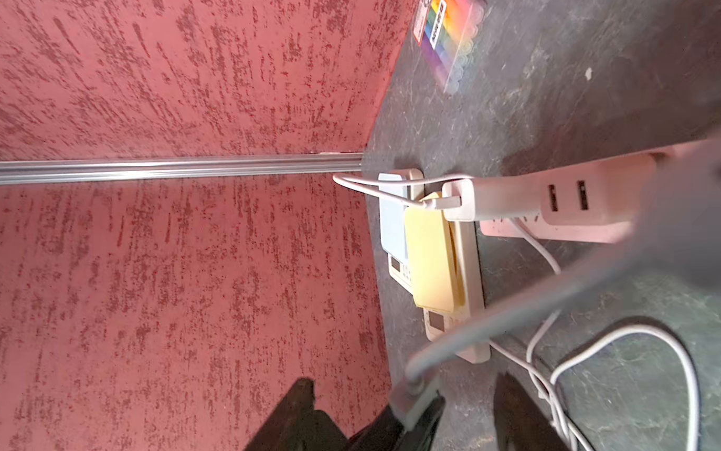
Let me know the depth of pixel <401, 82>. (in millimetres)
around 567 millimetres

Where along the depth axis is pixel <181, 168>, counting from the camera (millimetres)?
around 851 millimetres

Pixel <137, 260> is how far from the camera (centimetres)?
around 79.6 centimetres

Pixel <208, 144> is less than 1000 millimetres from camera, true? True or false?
true

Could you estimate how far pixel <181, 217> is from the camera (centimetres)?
around 83.8 centimetres

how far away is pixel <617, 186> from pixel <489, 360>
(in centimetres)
around 27.9 centimetres

